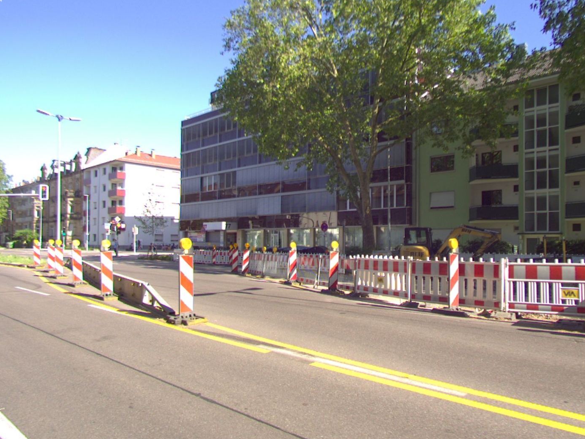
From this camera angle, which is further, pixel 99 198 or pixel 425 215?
pixel 99 198

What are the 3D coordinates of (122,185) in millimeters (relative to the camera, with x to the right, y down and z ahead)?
(-28125, -5436, 72767)

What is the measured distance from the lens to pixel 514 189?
2870cm

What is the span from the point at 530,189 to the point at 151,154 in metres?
66.1

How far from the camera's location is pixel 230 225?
155ft

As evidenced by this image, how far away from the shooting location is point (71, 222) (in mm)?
80575

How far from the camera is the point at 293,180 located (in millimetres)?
41768

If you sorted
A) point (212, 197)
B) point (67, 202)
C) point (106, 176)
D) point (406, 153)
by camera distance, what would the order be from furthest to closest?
point (67, 202) → point (106, 176) → point (212, 197) → point (406, 153)

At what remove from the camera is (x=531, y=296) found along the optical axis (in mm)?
12956

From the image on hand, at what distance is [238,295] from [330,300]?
2.58 meters

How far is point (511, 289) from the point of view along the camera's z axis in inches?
546

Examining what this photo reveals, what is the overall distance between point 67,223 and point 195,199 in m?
39.4

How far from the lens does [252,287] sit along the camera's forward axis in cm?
1348

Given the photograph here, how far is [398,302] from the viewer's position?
32.9ft

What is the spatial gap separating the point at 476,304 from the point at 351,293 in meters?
4.68

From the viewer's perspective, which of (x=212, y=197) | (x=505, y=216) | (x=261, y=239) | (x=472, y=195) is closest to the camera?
(x=505, y=216)

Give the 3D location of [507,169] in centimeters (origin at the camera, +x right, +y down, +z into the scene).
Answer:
(1461, -334, 2780)

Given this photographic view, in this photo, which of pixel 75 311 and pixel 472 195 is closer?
pixel 75 311

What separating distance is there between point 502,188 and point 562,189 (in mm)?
4189

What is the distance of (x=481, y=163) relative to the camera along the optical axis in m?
30.4

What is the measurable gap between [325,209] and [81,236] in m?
59.0

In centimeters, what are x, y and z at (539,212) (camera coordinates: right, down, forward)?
(1617, -44, 2658)

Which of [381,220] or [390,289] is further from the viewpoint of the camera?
[381,220]
